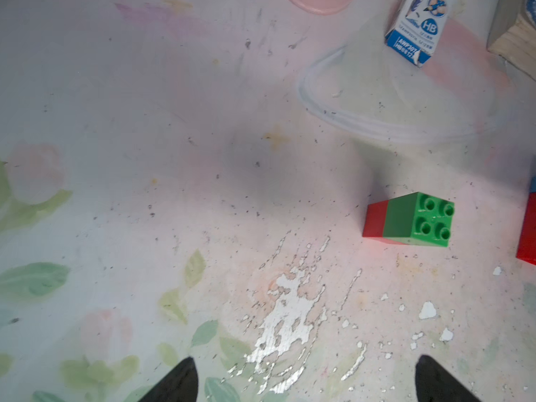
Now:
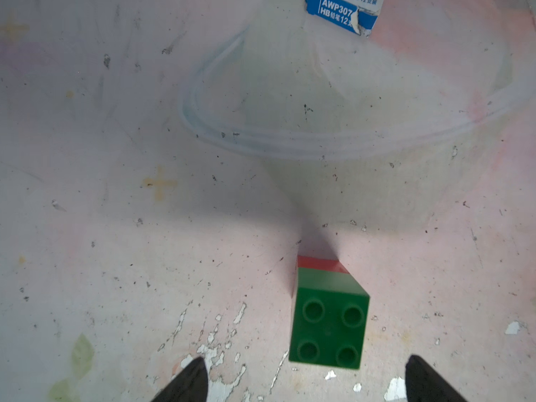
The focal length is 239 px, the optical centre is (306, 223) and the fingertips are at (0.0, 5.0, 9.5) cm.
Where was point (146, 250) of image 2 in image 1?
[260, 187]
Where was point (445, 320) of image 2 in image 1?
[458, 261]
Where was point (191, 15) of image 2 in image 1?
[311, 27]
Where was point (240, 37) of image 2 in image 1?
[342, 49]
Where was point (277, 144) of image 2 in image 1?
[360, 124]
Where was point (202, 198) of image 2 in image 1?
[305, 153]
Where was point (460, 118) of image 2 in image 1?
[470, 129]
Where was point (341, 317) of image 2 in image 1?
[443, 211]
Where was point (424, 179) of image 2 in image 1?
[448, 164]
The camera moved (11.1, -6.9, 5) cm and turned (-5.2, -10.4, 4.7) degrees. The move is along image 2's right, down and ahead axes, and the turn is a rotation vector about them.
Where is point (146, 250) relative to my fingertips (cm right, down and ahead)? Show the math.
In image 1: (260, 187)
Lens distortion: small
Without the rotation = (260, 187) rotated by (5.2, 10.4, -4.7) degrees = (300, 167)
Disparity in x = 300 - 146 = 154 px
Pixels from centre = 300 - 306 = -6 px
Depth = (focal length × move right - pixels from centre × move ahead) / disparity = (239 × 11.1 - (-6) × 5) / 154 = (2652.9 - (-30)) / 154 = 2682.9 / 154 = 17.4 cm
Right of the camera ≈ -11.6 cm
Down from the camera ≈ 1.8 cm
From the fingertips = (right, down, depth) - fingertips = (-11.6, 1.8, 17.4) - (0.0, 5.0, 9.5) = (-11.6, -3.2, 7.9) cm
Between the fingers? no
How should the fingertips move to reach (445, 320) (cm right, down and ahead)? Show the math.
In image 1: (458, 261)
Lens distortion: small
Without the rotation = (458, 261) rotated by (5.2, 10.4, -4.7) degrees = (528, 227)
Disparity in y = 227 - 320 = -93 px
Pixels from centre = 227 - 223 = 4 px
Depth = (focal length × move down - pixels from centre × move ahead) / disparity = (239 × (-6.9) - 4 × 5) / (-93) = (-1649.1 - 20) / (-93) = -1669.1 / (-93) = 17.9 cm
Right of the camera ≈ 10.4 cm
Down from the camera ≈ 6.8 cm
From the fingertips = (right, down, depth) - fingertips = (10.4, 6.8, 17.9) - (0.0, 5.0, 9.5) = (10.4, 1.8, 8.4) cm
Between the fingers? no
